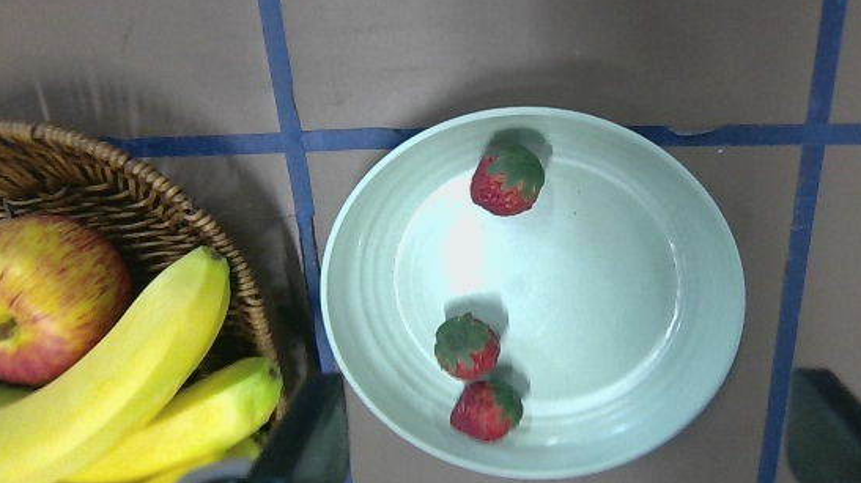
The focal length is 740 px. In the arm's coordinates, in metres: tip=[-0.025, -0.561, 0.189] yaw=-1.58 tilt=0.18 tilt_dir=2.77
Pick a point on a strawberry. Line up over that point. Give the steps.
Strawberry: pixel (509, 176)
Where the gripper would land: (572, 149)
Error right in the picture ≈ -0.026 m
Error up in the picture ≈ -0.007 m
Picture right, in the arm's axes = (cos(yaw), sin(yaw)) = (cos(-1.58), sin(-1.58)) = (-0.009, -1.000)
Picture up, in the arm's axes = (-sin(yaw), cos(yaw)) = (1.000, -0.009)
Move = error right × picture right + error up × picture up = -0.026 × (-0.009, -1.000) + (-0.007) × (1.000, -0.009) = (-0.007, 0.026) m
Goal = tip + move = (-0.025, -0.561) + (-0.007, 0.026) = (-0.032, -0.535) m
Length of the move = √((-0.007)² + 0.026²) = 0.027 m
Already lined up (within 0.02 m)? 0.027 ≥ 0.02, so no
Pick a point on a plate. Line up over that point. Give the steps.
Plate: pixel (611, 287)
Where the gripper would land: (572, 149)
Error right in the picture ≈ 0.020 m
Error up in the picture ≈ -0.073 m
Picture right, in the arm's axes = (cos(yaw), sin(yaw)) = (cos(-1.58), sin(-1.58)) = (-0.009, -1.000)
Picture up, in the arm's axes = (-sin(yaw), cos(yaw)) = (1.000, -0.009)
Move = error right × picture right + error up × picture up = 0.020 × (-0.009, -1.000) + (-0.073) × (1.000, -0.009) = (-0.073, -0.019) m
Goal = tip + move = (-0.025, -0.561) + (-0.073, -0.019) = (-0.098, -0.580) m
Length of the move = √((-0.073)² + (-0.019)²) = 0.075 m
Already lined up (within 0.02 m)? 0.075 ≥ 0.02, so no
